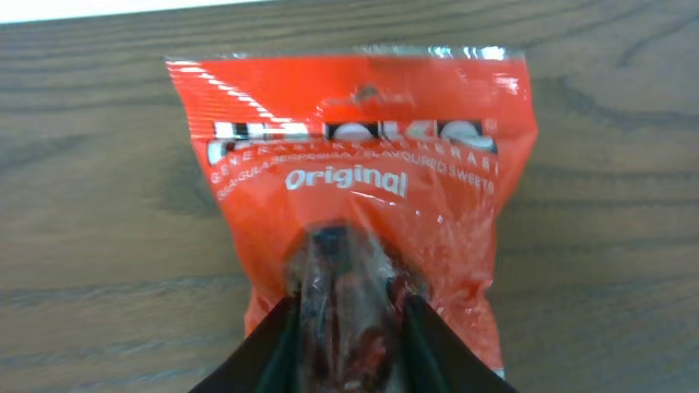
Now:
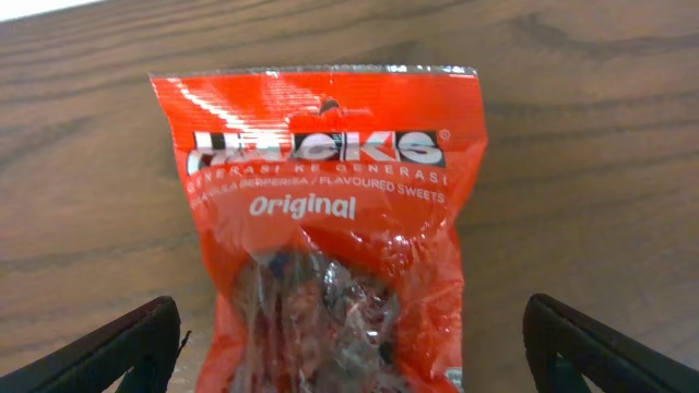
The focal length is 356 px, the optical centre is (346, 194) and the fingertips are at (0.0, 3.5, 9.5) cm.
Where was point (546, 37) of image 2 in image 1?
[574, 101]
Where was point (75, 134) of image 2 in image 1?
[70, 153]
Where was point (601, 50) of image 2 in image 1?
[628, 119]
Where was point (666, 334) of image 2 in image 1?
out of view
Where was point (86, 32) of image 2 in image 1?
[94, 44]
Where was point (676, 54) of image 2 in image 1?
out of view
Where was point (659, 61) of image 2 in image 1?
[685, 137]
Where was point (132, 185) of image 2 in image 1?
[127, 216]
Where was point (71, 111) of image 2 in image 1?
[68, 127]
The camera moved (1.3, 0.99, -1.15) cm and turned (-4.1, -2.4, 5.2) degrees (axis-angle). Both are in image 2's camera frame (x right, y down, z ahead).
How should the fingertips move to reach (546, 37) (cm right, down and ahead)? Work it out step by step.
Same point in image 1: (574, 101)
Lens distortion: small
Without the rotation = (574, 101) rotated by (4.1, 2.4, -5.2) degrees = (590, 48)
Parallax in x = 590 - 546 = 44 px
Pixels from centre = 590 - 346 = 244 px
Depth = (focal length * move right - pixels from centre * move ahead) / parallax = (356 * 1.3 - 244 * (-1.15)) / 44 = (462.8 - (-280.6)) / 44 = 743.4 / 44 = 16.9 cm
Right of the camera: about 9.6 cm
Down from the camera: about -7.6 cm
From the fingertips = (right, down, depth) - fingertips = (9.6, -7.6, 16.9) - (0.0, 3.5, 9.5) = (9.6, -11.1, 7.4) cm
Between the fingers? no
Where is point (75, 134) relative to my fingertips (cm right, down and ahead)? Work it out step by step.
Same point in image 1: (70, 153)
Lens distortion: small
Without the rotation = (70, 153) rotated by (4.1, 2.4, -5.2) degrees = (87, 153)
Parallax in y = 153 - 134 = 19 px
Pixels from centre = 153 - 194 = -41 px
Depth = (focal length * move down - pixels from centre * move ahead) / parallax = (356 * 0.99 - (-41) * (-1.15)) / 19 = (352.44 - 47.15) / 19 = 305.29 / 19 = 16.1 cm
Right of the camera: about -12.4 cm
Down from the camera: about -2.8 cm
From the fingertips = (right, down, depth) - fingertips = (-12.4, -2.8, 16.1) - (0.0, 3.5, 9.5) = (-12.4, -6.3, 6.6) cm
Between the fingers? no
